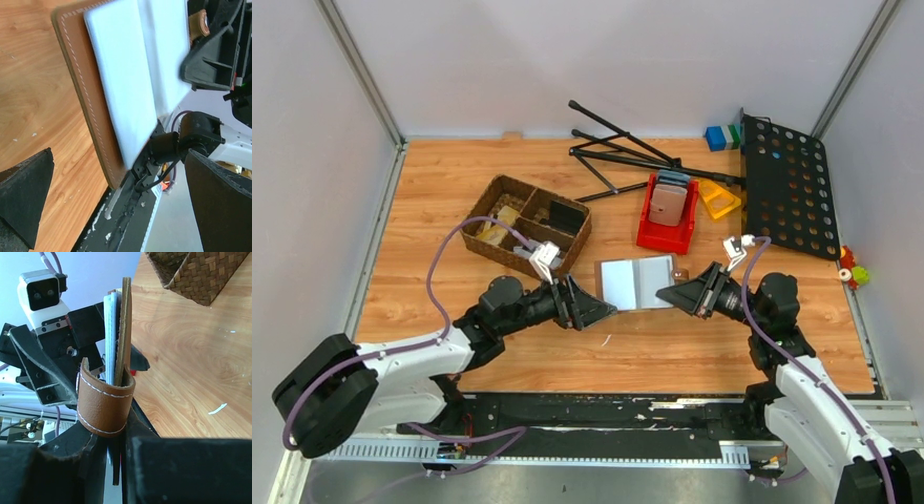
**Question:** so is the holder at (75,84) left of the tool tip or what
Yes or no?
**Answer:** yes

